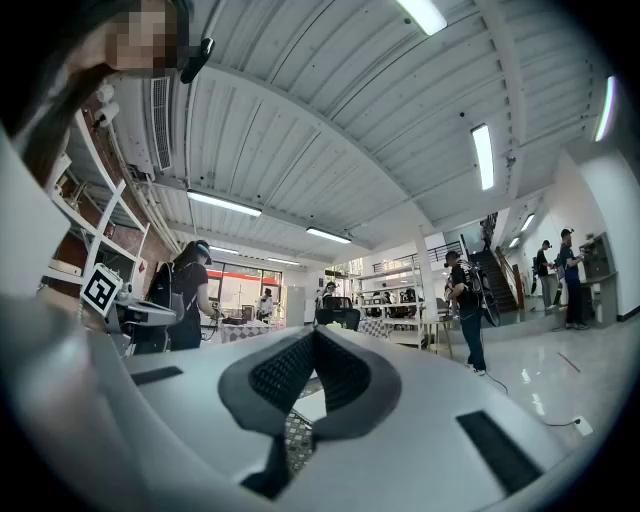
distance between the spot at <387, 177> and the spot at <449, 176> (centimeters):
120.2
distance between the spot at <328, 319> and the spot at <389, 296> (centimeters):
297.7
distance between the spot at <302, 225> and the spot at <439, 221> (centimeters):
329.1
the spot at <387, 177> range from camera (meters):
1.863
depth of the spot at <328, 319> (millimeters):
1686
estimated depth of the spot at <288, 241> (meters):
4.455
